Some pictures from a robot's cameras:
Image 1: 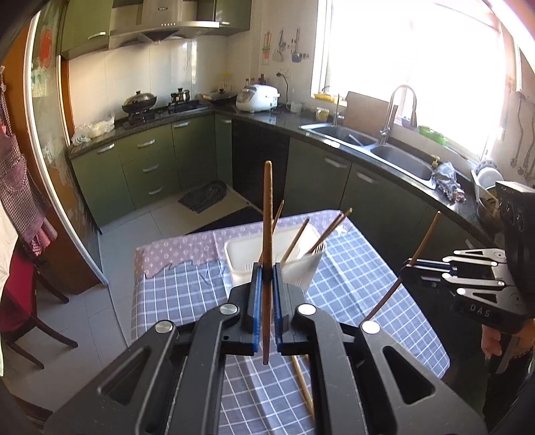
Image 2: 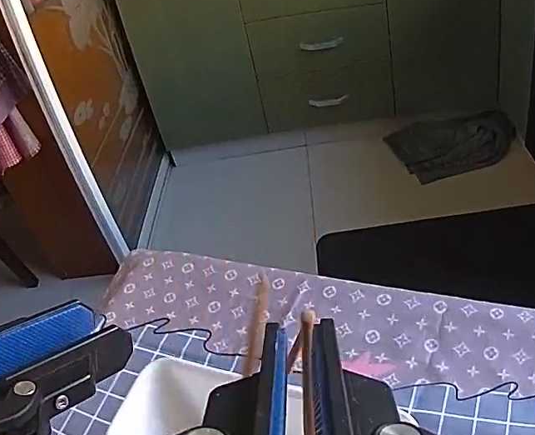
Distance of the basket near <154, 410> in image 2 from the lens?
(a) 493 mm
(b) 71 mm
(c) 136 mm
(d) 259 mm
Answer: d
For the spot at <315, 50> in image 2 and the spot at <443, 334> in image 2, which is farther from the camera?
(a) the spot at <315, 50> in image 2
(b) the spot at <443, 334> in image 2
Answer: a
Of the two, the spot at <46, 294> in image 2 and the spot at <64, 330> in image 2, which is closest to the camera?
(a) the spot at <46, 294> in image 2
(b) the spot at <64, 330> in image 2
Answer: b
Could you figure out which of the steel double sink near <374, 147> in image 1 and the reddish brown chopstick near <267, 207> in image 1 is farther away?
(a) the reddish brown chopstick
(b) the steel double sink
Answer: b
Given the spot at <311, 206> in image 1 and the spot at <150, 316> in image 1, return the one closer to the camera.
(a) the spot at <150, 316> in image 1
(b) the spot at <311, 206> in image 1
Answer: a
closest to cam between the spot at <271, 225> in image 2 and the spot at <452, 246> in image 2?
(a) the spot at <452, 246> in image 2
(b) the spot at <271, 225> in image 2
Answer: a
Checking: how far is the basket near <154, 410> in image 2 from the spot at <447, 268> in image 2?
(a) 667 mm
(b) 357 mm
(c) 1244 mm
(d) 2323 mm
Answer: c
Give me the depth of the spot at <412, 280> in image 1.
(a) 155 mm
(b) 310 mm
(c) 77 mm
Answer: a
